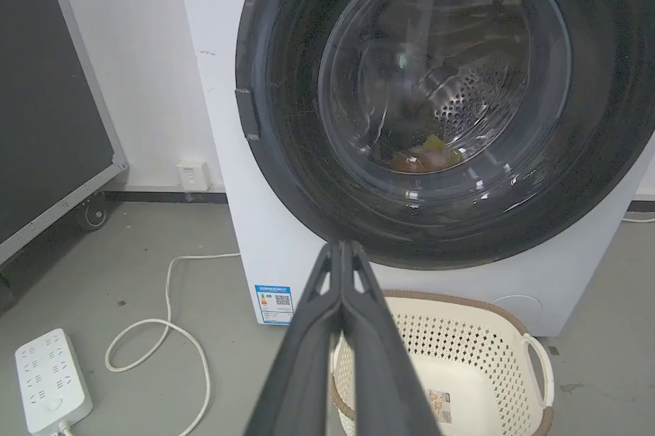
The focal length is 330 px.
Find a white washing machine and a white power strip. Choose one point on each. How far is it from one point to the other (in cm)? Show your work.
White washing machine: at (439, 122), depth ≈ 46.6 cm
White power strip: at (55, 397), depth ≈ 56.9 cm
Difference across the image ≈ 80.4 cm
Depth difference = 56.9 − 46.6 = 10.3 cm
Straight-line distance = √(difference across the image² + depth difference²) = √(80.4² + 10.3²) = 81.1 cm
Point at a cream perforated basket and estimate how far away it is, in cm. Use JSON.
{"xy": [466, 340], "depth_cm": 60.8}
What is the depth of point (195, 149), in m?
1.095
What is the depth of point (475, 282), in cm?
58.1
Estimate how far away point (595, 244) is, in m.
0.518
